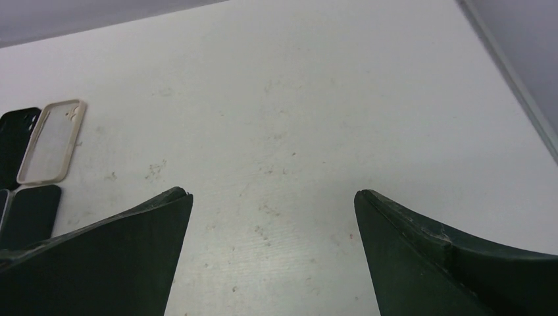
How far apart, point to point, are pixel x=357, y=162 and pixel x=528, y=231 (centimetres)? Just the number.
19.8
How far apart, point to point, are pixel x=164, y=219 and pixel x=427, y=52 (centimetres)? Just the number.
46.6
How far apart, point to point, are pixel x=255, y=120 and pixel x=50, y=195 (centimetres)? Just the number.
31.9
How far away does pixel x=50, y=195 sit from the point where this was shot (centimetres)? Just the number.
41.1
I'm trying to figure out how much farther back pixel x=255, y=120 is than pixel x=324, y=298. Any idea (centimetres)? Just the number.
11.6
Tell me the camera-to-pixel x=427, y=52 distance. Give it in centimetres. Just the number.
43.9
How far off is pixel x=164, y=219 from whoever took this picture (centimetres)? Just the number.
11.6
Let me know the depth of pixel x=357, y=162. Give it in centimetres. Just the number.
37.7
